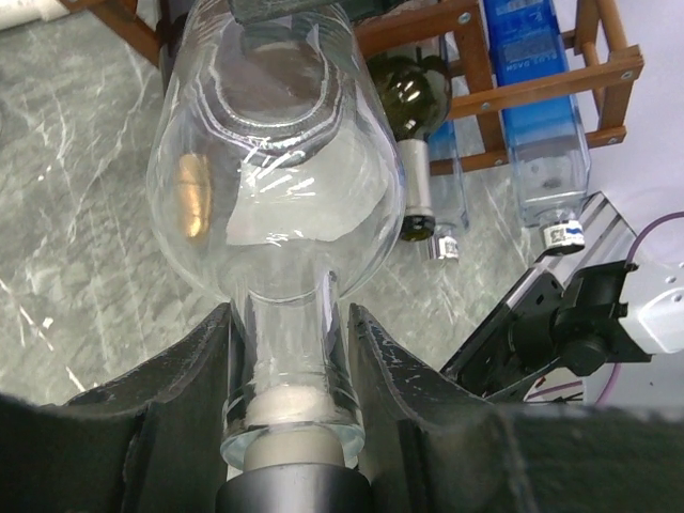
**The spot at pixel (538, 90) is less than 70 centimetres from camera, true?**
Yep

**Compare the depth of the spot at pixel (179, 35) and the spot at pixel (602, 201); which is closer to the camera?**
The spot at pixel (179, 35)

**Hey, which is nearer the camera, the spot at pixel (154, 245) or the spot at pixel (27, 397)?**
The spot at pixel (27, 397)

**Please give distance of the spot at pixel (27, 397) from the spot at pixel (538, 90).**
Approx. 45.4 centimetres

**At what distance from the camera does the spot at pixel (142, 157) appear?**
Approx. 41.1 centimetres

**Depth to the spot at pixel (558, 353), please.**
Approx. 45.5 centimetres

